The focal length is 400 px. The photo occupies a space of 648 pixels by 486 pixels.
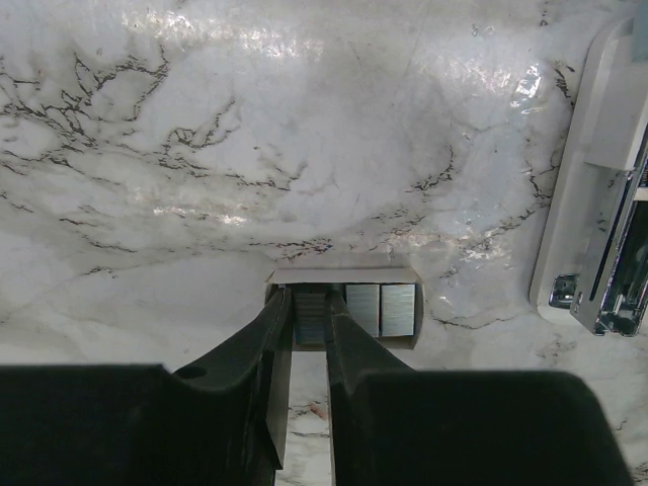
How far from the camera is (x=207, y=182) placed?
14.3 centimetres

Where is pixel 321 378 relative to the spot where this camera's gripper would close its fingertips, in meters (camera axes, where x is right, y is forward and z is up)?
(0.004, 0.025, -0.038)

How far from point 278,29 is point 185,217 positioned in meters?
0.073

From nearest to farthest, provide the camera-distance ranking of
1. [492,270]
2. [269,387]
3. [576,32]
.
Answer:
[269,387] < [576,32] < [492,270]

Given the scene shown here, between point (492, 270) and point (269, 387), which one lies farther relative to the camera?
point (492, 270)

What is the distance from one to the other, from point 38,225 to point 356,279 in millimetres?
123

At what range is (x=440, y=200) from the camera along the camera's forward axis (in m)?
0.145

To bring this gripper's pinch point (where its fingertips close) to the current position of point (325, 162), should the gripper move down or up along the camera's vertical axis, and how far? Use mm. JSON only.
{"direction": "up", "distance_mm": 49}

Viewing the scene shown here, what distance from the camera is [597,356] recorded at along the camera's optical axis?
169 mm

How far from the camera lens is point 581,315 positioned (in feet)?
0.443

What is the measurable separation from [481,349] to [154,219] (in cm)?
14.3

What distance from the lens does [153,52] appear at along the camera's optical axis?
12.8 cm

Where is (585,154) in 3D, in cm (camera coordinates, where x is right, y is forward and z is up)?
(8.5, 12.9, 3.1)

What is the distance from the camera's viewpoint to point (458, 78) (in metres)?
0.130

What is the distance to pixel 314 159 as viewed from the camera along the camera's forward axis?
14.0 centimetres

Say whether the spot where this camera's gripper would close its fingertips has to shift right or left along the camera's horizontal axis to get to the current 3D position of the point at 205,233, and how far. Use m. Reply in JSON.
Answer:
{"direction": "left", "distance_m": 0.040}

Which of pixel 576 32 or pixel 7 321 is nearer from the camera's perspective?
pixel 576 32

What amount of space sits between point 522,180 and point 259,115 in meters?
0.096

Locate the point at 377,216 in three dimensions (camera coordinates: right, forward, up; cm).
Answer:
(1.9, 14.7, 1.2)

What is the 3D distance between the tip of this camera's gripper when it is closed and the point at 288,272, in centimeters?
1.3

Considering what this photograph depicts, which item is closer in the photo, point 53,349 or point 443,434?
point 443,434

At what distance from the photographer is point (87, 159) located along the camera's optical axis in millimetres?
140

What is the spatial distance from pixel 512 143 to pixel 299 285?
0.091 meters

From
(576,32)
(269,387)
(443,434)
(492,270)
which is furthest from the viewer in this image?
(492,270)

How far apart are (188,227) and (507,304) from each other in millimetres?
130

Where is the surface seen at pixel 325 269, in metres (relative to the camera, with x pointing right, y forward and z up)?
(0.000, 0.155, -0.009)

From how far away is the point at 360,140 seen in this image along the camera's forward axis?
137mm
